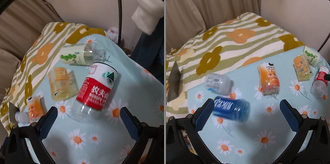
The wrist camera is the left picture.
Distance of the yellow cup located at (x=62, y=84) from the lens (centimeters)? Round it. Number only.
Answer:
19
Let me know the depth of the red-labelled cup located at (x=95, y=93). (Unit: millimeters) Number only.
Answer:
141
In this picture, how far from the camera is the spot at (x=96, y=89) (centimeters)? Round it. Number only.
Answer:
14
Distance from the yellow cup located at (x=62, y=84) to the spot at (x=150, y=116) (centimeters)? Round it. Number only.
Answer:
24
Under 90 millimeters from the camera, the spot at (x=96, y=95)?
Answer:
no
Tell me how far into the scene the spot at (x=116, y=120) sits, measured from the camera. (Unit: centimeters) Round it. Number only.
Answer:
16
